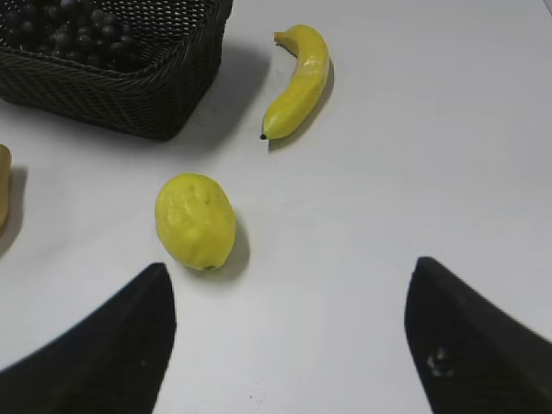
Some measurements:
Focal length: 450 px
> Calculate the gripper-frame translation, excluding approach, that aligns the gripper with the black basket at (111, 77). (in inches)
left: 5.8 in, up: 0.5 in
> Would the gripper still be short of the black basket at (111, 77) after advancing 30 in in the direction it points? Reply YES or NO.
NO
